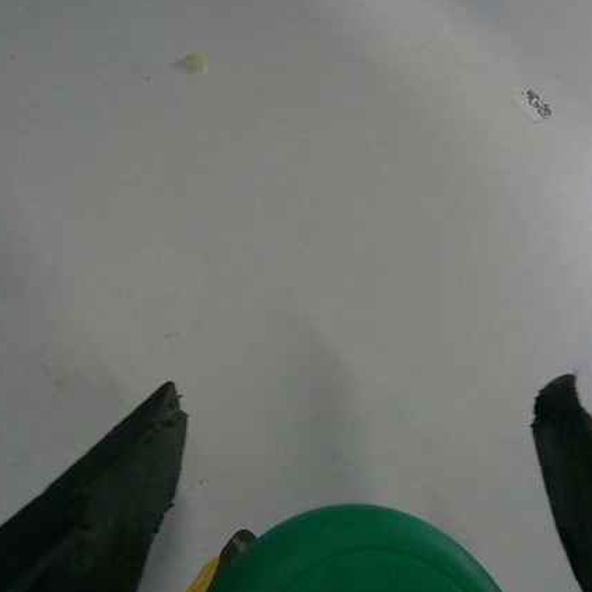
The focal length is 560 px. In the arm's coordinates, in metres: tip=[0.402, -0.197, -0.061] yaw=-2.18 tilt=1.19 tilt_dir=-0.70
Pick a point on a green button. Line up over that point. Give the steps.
Green button: at (354, 556)
Where the gripper would land: (299, 472)
Error right in the picture ≈ -0.005 m, ignoring height (the point only appears right of the landing spot because of the viewpoint)
Error up in the picture ≈ -0.029 m
Picture right, in the arm's axes = (cos(yaw), sin(yaw)) = (cos(-2.18), sin(-2.18)) = (-0.572, -0.820)
Picture up, in the arm's axes = (-sin(yaw), cos(yaw)) = (0.820, -0.572)
Move = error right × picture right + error up × picture up = -0.005 × (-0.572, -0.820) + (-0.029) × (0.820, -0.572) = (-0.021, 0.021) m
New position = tip + move = (0.402, -0.197) + (-0.021, 0.021) = (0.381, -0.176) m
Length of the move = √((-0.021)² + 0.021²) = 0.030 m
Lined up before moving (within 0.02 m)? 0.030 ≥ 0.02, so no
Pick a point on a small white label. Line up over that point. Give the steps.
Small white label: at (533, 102)
Where the gripper would land: (299, 472)
Error right in the picture ≈ 0.109 m
Error up in the picture ≈ 0.181 m
Picture right, in the arm's axes = (cos(yaw), sin(yaw)) = (cos(-2.18), sin(-2.18)) = (-0.572, -0.820)
Picture up, in the arm's axes = (-sin(yaw), cos(yaw)) = (0.820, -0.572)
Move = error right × picture right + error up × picture up = 0.109 × (-0.572, -0.820) + 0.181 × (0.820, -0.572) = (0.086, -0.193) m
New position = tip + move = (0.402, -0.197) + (0.086, -0.193) = (0.488, -0.390) m
Length of the move = √(0.086² + (-0.193)²) = 0.211 m
Lined up before moving (within 0.02 m)? 0.211 ≥ 0.02, so no
